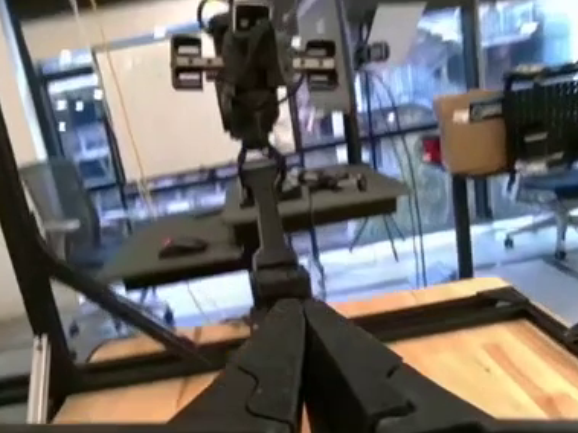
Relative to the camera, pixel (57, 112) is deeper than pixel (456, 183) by 0.85 m.
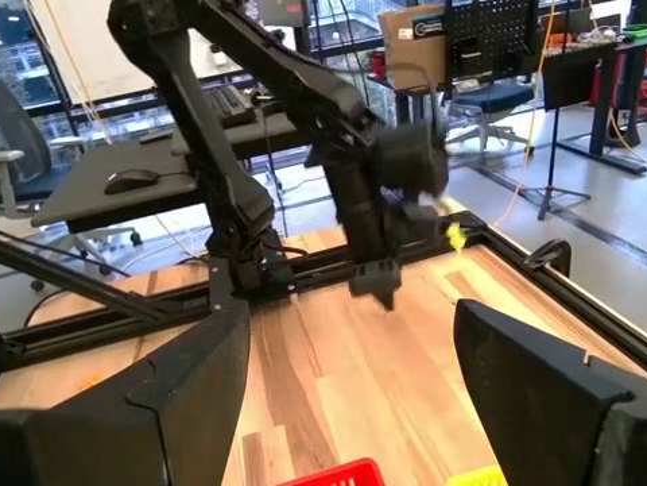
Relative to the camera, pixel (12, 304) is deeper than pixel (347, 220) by 1.86 m.
